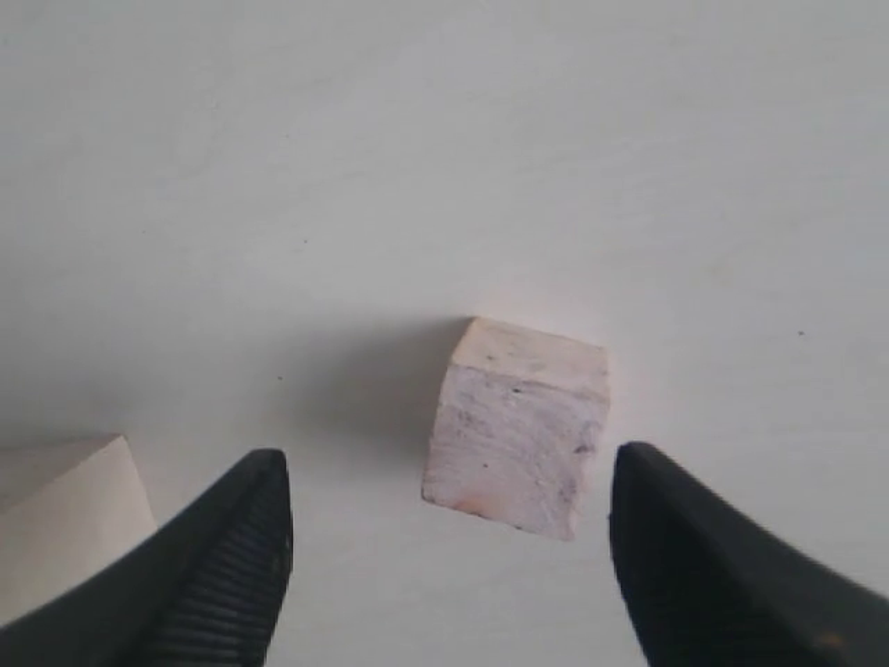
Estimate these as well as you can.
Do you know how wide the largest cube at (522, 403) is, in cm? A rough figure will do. Probably around 4 cm.
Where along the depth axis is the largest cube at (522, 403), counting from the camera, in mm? 159 mm from the camera.
